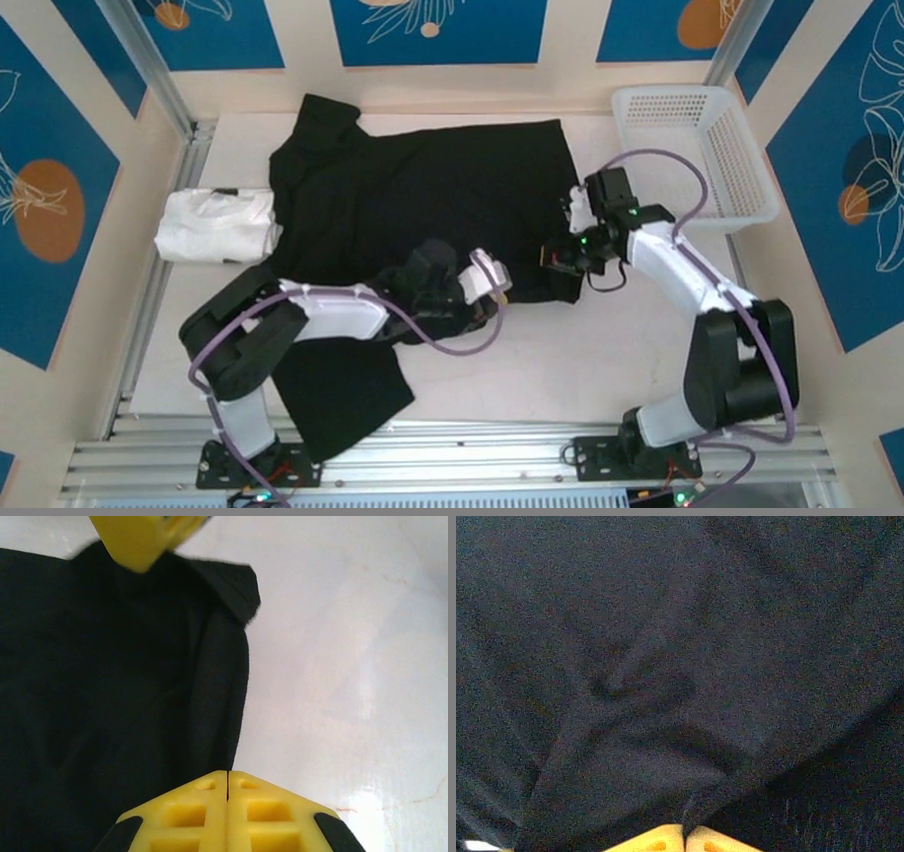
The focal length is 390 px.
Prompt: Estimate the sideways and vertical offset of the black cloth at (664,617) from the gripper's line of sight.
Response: 1.1 cm left, then 2.7 cm up

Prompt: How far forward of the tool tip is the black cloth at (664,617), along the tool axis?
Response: 11.4 cm

